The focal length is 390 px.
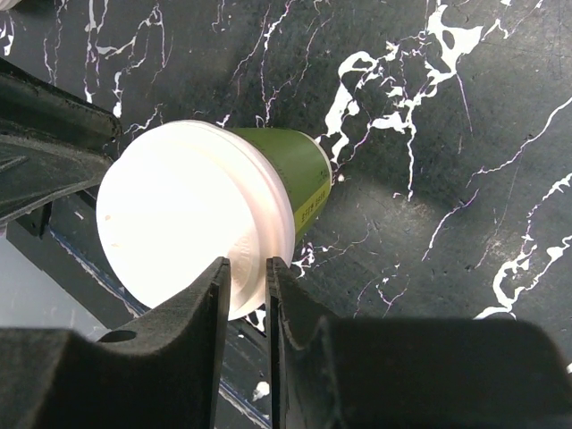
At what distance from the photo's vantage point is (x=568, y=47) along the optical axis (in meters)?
0.187

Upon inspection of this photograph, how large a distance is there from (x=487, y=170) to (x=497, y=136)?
0.060 ft

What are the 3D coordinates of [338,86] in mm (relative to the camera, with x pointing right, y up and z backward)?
(31, 77, -234)

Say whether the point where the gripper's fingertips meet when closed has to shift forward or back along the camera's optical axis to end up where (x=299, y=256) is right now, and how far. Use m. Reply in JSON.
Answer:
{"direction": "forward", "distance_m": 0.131}

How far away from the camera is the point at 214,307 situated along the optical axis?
11.9cm

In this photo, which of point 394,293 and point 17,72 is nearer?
point 17,72

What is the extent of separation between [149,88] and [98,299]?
231 mm

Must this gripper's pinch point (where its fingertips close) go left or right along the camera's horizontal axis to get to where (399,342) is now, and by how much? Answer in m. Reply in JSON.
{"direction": "right", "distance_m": 0.026}

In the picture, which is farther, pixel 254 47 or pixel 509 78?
pixel 254 47

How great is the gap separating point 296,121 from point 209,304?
0.551 ft

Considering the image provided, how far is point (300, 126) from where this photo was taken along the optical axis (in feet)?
0.822

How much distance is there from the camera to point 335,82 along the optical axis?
9.21 inches

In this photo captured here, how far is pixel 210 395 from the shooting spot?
0.372 ft

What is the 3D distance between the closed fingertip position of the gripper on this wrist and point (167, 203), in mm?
40

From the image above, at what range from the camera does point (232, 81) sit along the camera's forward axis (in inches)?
10.24

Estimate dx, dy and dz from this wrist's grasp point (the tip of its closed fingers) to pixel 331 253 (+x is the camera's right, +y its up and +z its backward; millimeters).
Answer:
(47, -8, -120)

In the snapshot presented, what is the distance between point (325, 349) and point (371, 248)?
22.2 centimetres

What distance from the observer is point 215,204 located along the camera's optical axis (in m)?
0.146

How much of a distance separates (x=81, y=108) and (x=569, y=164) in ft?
0.786

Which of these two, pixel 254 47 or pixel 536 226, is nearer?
pixel 536 226

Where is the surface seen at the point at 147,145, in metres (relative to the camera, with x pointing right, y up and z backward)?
(-0.055, 0.028, -0.152)

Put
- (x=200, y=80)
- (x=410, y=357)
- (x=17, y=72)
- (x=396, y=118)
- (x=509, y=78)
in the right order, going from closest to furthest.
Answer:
(x=410, y=357)
(x=17, y=72)
(x=509, y=78)
(x=396, y=118)
(x=200, y=80)

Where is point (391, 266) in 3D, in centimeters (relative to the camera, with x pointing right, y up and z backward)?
(6.8, -3.4, -25.4)

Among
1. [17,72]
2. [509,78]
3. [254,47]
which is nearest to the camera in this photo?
[17,72]

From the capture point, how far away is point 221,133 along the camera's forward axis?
0.482ft

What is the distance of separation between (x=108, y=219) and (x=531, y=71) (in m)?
0.212

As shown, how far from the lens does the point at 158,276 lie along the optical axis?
0.164 m
